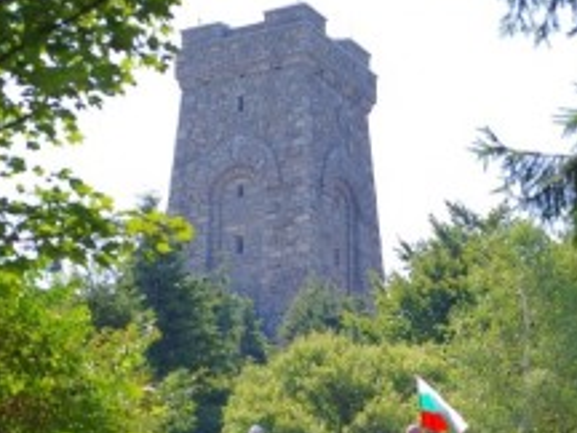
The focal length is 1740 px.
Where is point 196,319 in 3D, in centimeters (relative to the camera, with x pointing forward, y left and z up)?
(4707, 249, -278)

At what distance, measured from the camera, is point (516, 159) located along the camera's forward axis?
37.5ft

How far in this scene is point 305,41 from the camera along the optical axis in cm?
7495

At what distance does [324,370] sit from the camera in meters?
45.7

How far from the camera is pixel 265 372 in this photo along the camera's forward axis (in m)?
46.9

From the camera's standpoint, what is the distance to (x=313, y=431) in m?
42.7

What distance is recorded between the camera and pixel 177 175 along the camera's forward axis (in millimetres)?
76831

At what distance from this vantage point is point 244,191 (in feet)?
248

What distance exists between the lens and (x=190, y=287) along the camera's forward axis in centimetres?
4725

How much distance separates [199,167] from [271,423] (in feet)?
110

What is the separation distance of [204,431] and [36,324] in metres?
38.7

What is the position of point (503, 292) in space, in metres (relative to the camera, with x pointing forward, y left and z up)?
(37.92, -4.68, -1.66)

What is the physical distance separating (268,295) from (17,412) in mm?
63076

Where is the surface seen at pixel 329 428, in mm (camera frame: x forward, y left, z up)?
(44307, -1059, -5425)

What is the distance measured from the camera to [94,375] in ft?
38.6
